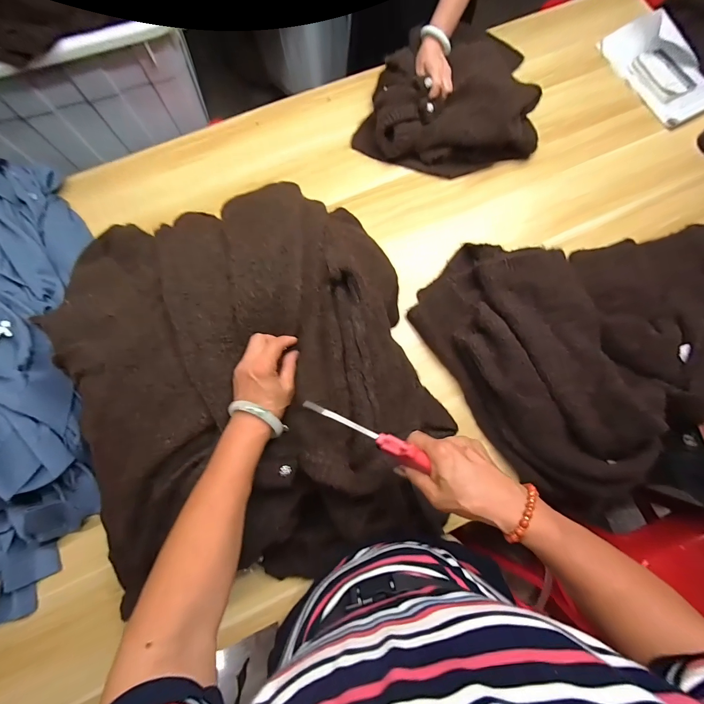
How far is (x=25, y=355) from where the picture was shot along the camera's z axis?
52.6 cm

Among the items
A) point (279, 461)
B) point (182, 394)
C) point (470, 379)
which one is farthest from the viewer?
point (470, 379)

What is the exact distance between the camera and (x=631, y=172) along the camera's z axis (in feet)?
2.343

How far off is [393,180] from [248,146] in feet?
1.138

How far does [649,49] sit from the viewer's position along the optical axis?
76.2cm

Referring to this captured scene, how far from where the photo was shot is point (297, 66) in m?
1.254

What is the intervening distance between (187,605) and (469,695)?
228 millimetres

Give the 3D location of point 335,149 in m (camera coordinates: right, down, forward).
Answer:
(-0.037, -0.460, 0.733)

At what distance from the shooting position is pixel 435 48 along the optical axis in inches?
25.43

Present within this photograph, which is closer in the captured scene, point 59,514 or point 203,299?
point 203,299

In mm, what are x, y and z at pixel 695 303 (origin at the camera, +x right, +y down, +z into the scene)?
(596, -84, 561)

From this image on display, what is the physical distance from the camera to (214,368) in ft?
1.352

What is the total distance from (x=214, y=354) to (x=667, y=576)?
111.7cm

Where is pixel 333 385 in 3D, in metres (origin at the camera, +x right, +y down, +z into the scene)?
(-0.026, 0.047, 0.443)

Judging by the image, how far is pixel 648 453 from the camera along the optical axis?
52.1 cm

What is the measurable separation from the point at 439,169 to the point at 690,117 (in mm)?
575

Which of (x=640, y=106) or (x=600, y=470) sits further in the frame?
(x=640, y=106)

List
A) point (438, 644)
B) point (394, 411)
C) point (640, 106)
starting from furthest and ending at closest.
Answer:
1. point (640, 106)
2. point (394, 411)
3. point (438, 644)

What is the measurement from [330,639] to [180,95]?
1.306 m

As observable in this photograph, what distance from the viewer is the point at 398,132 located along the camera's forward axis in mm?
675

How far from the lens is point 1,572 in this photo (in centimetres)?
51.8

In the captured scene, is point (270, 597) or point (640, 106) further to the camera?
point (640, 106)

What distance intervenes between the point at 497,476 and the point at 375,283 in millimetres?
323
